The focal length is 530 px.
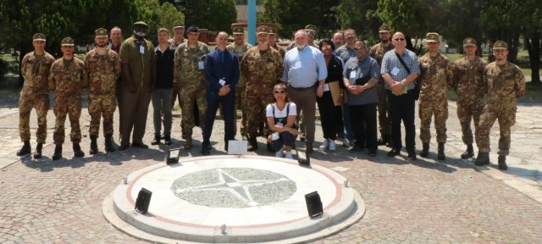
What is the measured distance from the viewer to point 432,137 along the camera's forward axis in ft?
33.9

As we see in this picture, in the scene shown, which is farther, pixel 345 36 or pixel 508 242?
pixel 345 36

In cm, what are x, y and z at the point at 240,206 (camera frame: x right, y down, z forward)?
(-32, 88, 556)

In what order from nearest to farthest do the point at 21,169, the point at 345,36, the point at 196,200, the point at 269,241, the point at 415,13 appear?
the point at 269,241, the point at 196,200, the point at 21,169, the point at 345,36, the point at 415,13

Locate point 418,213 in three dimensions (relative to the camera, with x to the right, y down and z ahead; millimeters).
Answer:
(1585, 985, 5707)

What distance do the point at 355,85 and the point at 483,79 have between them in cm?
192

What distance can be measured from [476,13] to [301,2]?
2363 cm

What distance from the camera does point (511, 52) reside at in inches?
781

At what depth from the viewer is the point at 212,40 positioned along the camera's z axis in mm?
20703

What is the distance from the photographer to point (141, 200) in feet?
17.4

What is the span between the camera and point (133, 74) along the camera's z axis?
28.2 feet

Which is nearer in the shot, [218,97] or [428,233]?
[428,233]

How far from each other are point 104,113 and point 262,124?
9.72 feet

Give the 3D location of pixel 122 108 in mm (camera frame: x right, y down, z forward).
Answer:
(-2476, -233, 8867)

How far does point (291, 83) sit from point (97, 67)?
3.01m

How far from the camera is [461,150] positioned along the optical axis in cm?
923

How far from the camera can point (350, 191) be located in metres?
6.13

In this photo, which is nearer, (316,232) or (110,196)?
(316,232)

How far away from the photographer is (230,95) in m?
8.48

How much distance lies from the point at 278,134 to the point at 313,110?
75 centimetres

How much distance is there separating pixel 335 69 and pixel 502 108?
2.62 metres

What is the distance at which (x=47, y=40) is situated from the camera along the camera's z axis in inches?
715

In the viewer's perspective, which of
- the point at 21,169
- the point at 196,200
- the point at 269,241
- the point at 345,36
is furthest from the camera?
the point at 345,36
